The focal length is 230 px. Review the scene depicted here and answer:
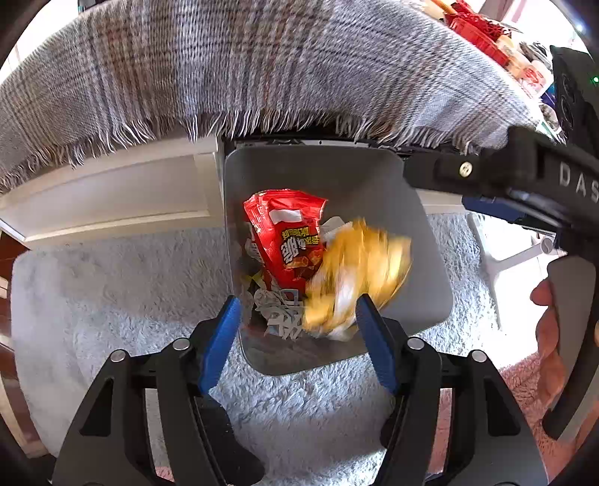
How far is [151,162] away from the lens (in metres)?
0.224

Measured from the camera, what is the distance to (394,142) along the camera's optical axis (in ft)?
0.724

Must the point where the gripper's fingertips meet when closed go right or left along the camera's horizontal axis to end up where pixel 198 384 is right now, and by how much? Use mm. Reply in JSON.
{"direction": "left", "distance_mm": 32}

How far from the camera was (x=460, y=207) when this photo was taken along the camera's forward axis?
528 millimetres

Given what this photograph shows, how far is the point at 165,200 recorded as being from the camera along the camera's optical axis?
12.07 inches

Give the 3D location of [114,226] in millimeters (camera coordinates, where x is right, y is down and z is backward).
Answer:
(-333, -26, -314)

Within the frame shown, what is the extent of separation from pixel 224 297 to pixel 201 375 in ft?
1.051

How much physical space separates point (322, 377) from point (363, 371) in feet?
0.261

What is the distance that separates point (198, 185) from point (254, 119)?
6.10 inches

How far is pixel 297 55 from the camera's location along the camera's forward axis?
0.122m

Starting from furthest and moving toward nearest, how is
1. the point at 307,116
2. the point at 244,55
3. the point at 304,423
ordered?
the point at 304,423
the point at 307,116
the point at 244,55

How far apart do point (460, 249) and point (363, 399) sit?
445 mm

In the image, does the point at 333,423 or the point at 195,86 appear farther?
the point at 333,423

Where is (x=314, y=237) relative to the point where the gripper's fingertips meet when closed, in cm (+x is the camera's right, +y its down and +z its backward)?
(1.5, -3.9, -10.5)

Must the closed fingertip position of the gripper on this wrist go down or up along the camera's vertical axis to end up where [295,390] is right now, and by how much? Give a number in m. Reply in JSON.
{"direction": "down", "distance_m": 0.218}

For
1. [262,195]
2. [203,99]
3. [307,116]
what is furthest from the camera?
[262,195]

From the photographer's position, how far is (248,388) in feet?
1.047

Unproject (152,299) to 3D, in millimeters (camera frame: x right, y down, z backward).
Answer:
(-257, 102, -334)

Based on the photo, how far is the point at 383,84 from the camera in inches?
6.06

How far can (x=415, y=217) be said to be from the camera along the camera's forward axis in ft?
0.708

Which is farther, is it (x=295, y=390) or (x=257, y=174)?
(x=295, y=390)

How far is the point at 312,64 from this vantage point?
0.432 feet

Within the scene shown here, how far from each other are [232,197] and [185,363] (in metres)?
0.144

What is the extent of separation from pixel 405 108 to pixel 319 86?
0.295 feet

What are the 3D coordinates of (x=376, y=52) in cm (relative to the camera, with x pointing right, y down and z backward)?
(5.7, -14.2, -12.3)

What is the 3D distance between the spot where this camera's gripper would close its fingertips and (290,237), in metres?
0.112

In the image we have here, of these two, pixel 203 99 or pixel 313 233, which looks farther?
pixel 313 233
